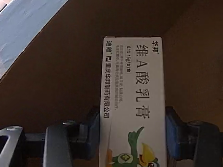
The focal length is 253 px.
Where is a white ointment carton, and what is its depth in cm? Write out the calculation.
Position in the image: (133, 102)
Edge pixels: (100, 108), (164, 108)
Size in the image = 164 - 100 = 64 px
Real size ≈ 3.4 cm
Distance = focal length · real size / size in the image = 253 · 3.4 / 64 = 13.4 cm
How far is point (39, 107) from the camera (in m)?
0.178
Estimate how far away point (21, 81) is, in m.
0.151
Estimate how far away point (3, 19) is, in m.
0.347
